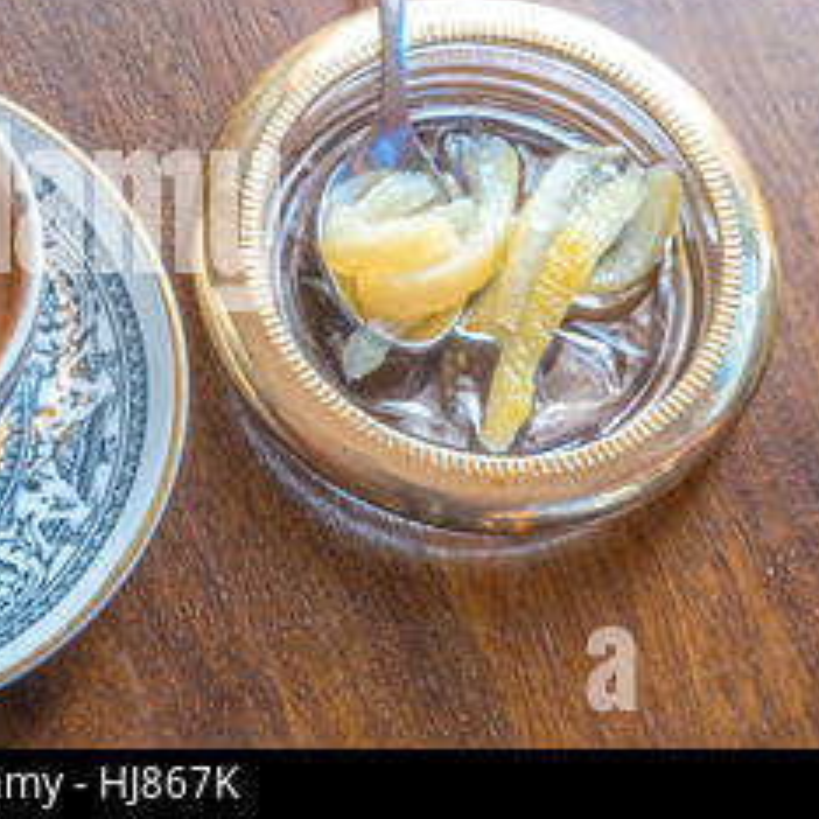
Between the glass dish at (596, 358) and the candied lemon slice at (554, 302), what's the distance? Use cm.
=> I'd say 1.6 centimeters.
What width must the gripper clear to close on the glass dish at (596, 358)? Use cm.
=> The glass dish at (596, 358): about 10.0 centimeters.
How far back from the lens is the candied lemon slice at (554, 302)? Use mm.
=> Close to 439 millimeters.
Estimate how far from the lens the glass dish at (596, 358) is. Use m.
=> The depth is 0.448 meters.
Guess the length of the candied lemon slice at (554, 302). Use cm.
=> 5.2 centimeters or so.
